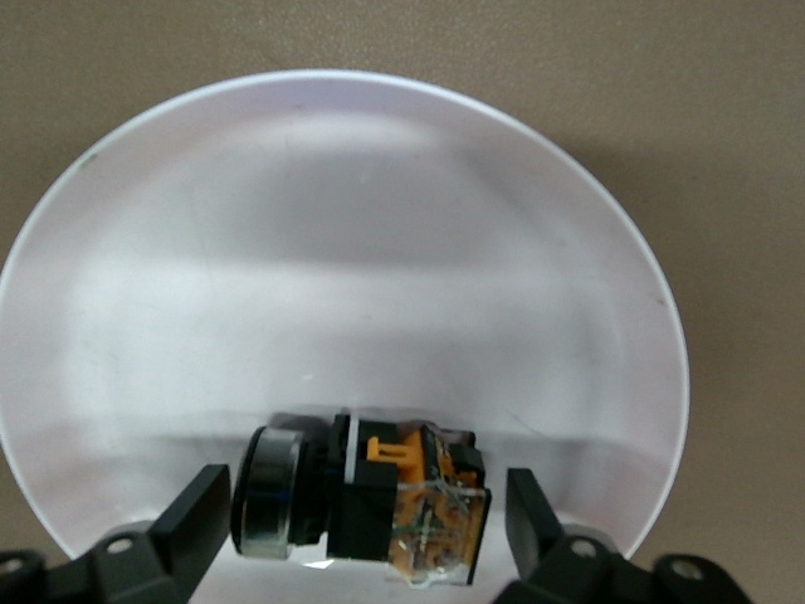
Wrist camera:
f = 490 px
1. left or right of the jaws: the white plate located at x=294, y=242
Left
